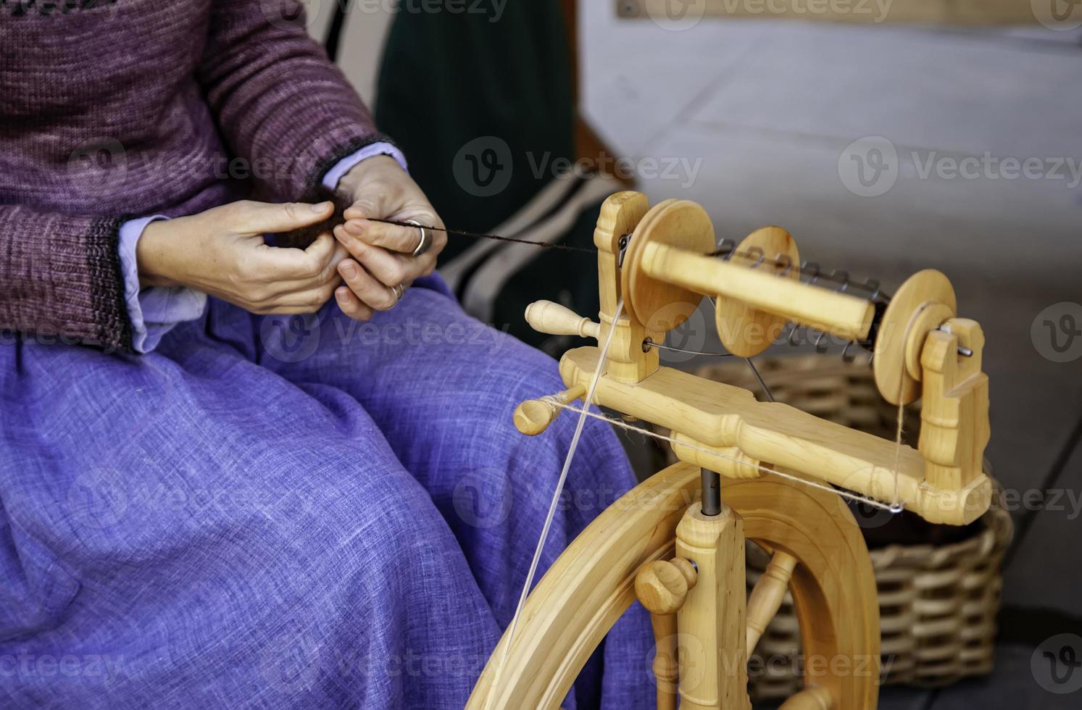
(1) How far does the camera sit from the spot at (151,494) in feet?
Solution: 4.9 feet.
(2) Which one's further back, the spinning wheel bobbin at pixel (910,332) or the wicker basket at pixel (904,573)?
Solution: The wicker basket.
(3) Of the spot at (419,90) and the spot at (664,391), which has the smaller depth?
Solution: The spot at (664,391).
(4) how far between the spinning wheel bobbin at pixel (910,332) and the wicker basket at pixel (904,573)
[feet]
Solution: 2.7 feet.
(5) Less than 13 feet between the lens and the spot at (430,345)? True or false?
Solution: True.
(6) What is the direct line distance between the spot at (664,391) and the spot at (419,90) in feet?
Solution: 4.1 feet.
(7) How much is the distance from the spot at (151,494) to the spot at (430,345) in feet?
Solution: 1.0 feet.
